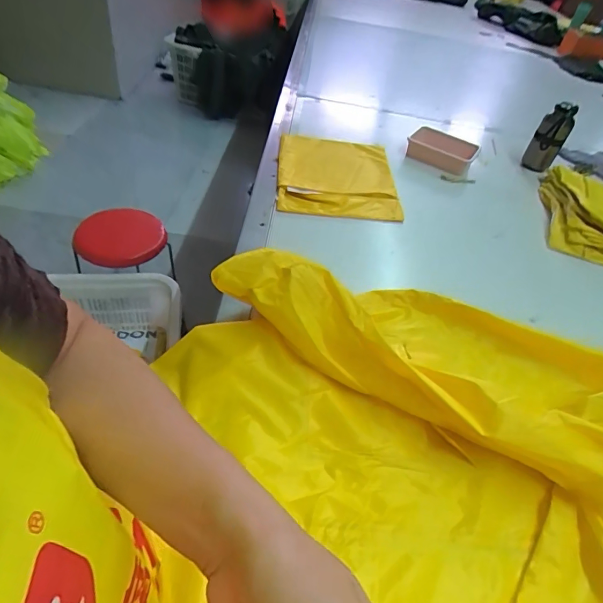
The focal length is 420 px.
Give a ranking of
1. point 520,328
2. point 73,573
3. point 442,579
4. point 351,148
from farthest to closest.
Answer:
point 351,148, point 520,328, point 442,579, point 73,573

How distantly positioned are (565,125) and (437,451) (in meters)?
1.054

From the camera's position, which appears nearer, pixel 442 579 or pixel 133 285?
pixel 442 579

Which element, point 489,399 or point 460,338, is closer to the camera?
point 489,399

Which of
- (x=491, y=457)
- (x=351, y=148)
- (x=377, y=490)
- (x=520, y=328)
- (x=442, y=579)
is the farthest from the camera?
(x=351, y=148)

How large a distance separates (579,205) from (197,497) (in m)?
0.989

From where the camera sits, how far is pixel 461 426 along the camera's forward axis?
0.490 meters

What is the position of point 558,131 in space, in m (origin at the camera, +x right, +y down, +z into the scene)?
(0.695, -0.460, 1.134)

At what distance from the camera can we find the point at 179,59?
2.409 metres

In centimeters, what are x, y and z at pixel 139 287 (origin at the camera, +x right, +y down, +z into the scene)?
(-47.8, -4.0, 123.8)

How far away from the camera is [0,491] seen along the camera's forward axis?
0.165m

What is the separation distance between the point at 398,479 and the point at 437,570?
3.68 inches

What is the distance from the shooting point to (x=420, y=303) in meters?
0.685

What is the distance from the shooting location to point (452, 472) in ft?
1.647

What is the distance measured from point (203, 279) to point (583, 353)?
1.565m

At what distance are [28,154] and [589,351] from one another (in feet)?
7.724

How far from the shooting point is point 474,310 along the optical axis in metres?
0.663

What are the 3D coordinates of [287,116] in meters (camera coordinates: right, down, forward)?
(-0.039, -0.507, 1.150)

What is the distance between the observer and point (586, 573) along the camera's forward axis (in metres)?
0.431

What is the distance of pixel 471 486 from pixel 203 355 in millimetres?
371

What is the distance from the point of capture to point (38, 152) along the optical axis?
2.037m

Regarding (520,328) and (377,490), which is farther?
(520,328)

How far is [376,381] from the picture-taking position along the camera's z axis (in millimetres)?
526
